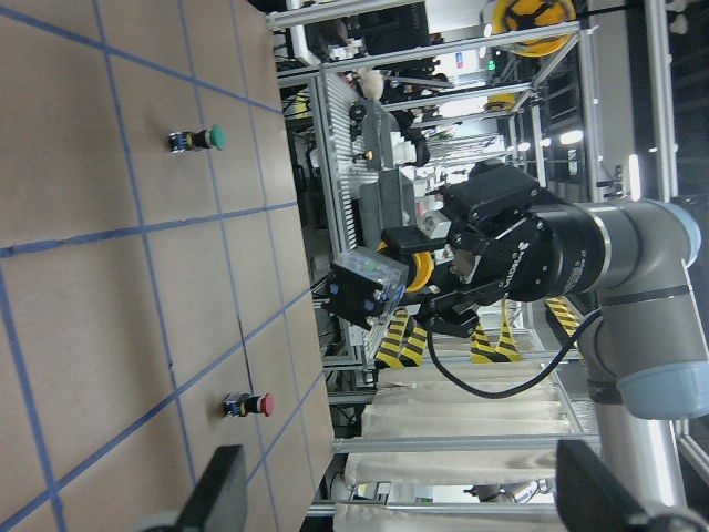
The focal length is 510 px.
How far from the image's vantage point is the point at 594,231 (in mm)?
390

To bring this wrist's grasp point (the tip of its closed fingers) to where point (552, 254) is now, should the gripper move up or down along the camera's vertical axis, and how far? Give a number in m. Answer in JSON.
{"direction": "up", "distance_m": 0.067}

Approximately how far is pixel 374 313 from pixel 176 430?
379 millimetres

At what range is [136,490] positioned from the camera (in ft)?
1.86

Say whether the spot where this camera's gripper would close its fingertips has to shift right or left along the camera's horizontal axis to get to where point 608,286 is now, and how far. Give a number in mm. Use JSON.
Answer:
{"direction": "right", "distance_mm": 194}

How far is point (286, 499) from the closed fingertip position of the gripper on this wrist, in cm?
84.2

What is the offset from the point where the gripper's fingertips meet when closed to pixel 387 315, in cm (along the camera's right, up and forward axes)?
(1.1, 2.1, 24.0)

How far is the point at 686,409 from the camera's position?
0.41 m

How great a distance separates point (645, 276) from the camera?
1.350 feet

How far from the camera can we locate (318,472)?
1.05 meters

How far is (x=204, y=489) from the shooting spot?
12.0cm

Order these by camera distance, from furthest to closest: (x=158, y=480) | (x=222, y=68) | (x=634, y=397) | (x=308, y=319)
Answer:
1. (x=308, y=319)
2. (x=222, y=68)
3. (x=158, y=480)
4. (x=634, y=397)

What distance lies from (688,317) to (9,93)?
1.972ft

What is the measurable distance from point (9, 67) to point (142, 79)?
0.17 m

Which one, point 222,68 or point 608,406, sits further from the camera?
point 222,68

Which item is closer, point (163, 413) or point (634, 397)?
point (634, 397)

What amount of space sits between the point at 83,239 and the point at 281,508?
60.2 centimetres

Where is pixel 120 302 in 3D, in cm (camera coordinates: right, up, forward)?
(-25.7, -3.7, 55.6)

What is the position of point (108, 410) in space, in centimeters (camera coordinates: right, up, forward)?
(-25.9, -14.8, 53.2)

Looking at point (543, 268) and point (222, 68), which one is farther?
point (222, 68)

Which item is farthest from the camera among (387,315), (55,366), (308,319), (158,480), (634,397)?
(308,319)

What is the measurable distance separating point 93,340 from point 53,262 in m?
0.09

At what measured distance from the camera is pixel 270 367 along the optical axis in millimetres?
882

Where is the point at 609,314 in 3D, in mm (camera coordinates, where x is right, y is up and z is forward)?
(216, -40, 441)

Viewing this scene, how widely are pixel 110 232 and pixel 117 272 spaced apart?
44 millimetres

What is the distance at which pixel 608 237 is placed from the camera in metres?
0.40

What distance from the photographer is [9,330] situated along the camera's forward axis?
1.424ft
